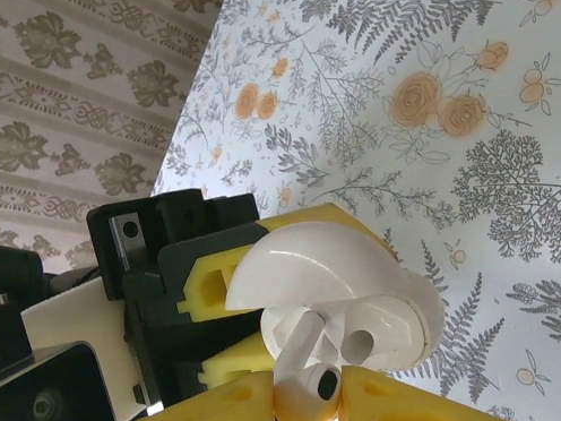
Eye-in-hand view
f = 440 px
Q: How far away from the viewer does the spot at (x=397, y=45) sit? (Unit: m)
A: Close to 0.331 meters.
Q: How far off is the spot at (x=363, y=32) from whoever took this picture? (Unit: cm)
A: The depth is 36.2 centimeters.
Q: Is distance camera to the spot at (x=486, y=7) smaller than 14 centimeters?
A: no
